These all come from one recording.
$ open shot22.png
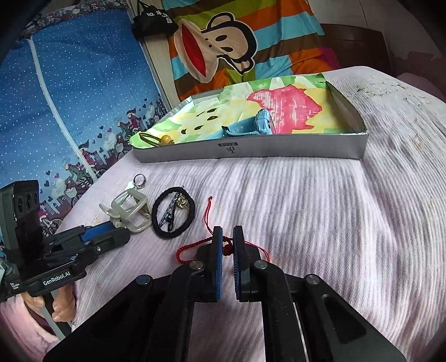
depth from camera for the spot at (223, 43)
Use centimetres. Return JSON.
{"value_cm": 102.9}
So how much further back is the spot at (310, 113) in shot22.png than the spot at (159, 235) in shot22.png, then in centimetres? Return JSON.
{"value_cm": 8.3}
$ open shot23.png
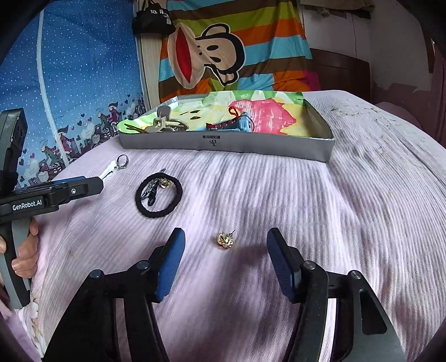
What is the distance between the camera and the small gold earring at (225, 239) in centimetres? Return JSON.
{"value_cm": 13.0}
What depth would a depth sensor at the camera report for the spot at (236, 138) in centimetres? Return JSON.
{"value_cm": 20.7}
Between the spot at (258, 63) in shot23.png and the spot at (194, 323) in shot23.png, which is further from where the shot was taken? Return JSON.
{"value": "spot at (258, 63) in shot23.png"}
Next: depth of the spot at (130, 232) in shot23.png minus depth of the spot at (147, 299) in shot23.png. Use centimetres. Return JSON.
{"value_cm": 8.2}
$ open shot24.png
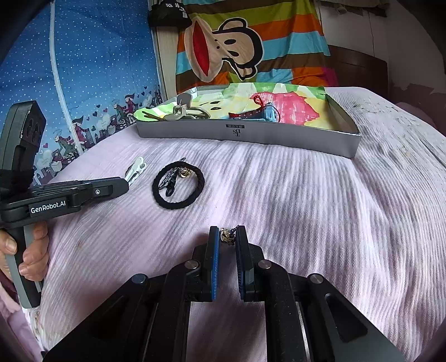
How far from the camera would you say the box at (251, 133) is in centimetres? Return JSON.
{"value_cm": 20.1}
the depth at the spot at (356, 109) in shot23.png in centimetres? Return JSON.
{"value_cm": 28.5}
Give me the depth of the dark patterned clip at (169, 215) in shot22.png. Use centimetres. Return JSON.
{"value_cm": 16.8}
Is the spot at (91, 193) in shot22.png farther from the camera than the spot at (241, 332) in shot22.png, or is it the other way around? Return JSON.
{"value": "spot at (91, 193) in shot22.png"}
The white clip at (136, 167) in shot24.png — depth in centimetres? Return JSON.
{"value_cm": 17.2}
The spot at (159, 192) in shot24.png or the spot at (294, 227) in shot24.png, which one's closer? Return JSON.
{"value": "spot at (294, 227) in shot24.png"}
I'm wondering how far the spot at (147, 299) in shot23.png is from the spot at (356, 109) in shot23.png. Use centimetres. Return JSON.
{"value_cm": 47.9}
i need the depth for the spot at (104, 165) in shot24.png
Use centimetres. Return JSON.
{"value_cm": 19.6}
